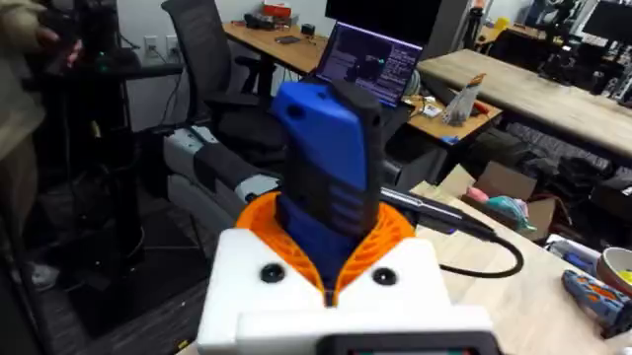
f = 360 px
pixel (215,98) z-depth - 152 cm
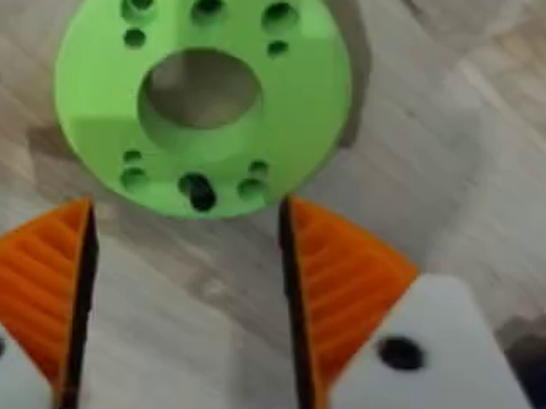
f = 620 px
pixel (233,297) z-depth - 26 cm
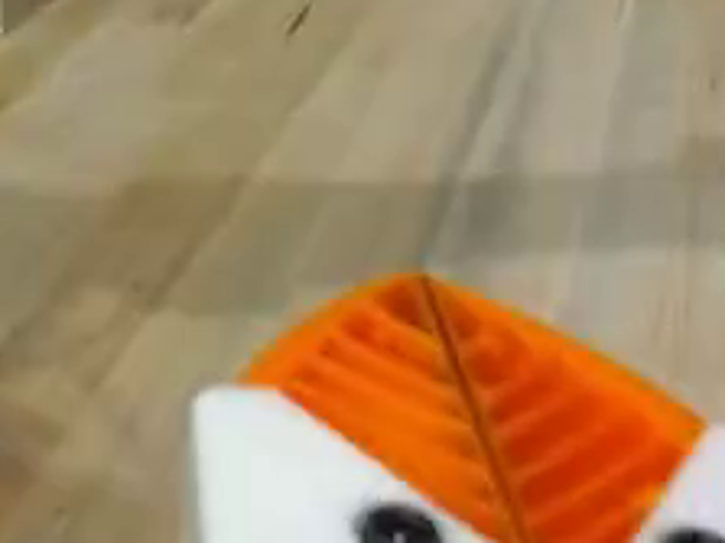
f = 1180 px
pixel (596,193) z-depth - 57 cm
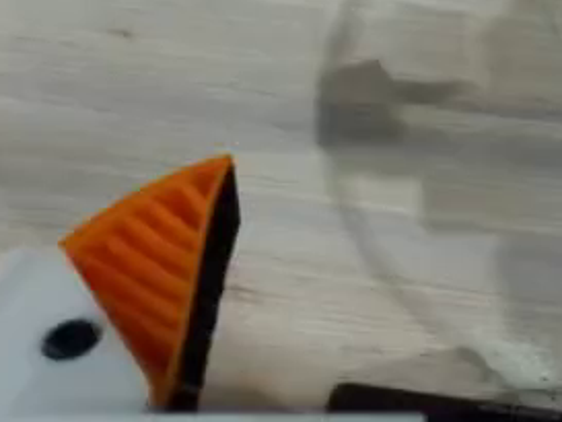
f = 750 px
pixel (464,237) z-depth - 37 cm
